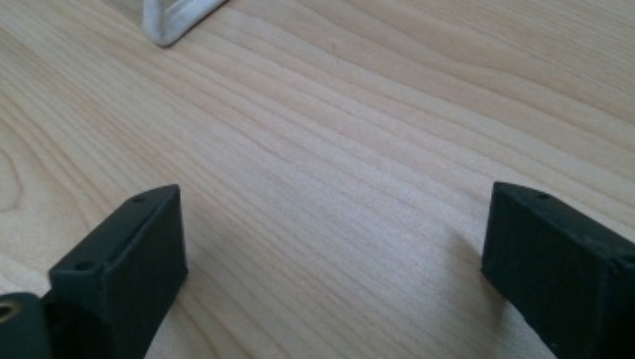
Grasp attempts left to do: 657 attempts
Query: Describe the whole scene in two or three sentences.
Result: Two dark gripper fingers reach in from the lower left and lower right over a light wood-grain surface. The space between them is empty. At the top left, the corner of a whitish-rimmed object is partly in view.
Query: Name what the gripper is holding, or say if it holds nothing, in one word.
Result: Nothing
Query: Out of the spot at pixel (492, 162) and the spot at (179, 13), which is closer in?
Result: The spot at pixel (492, 162) is the nearer one.
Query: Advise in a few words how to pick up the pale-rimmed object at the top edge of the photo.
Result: Move closer, then grip its rim gently.
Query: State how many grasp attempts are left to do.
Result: There are 657 grasp attempts left to do.
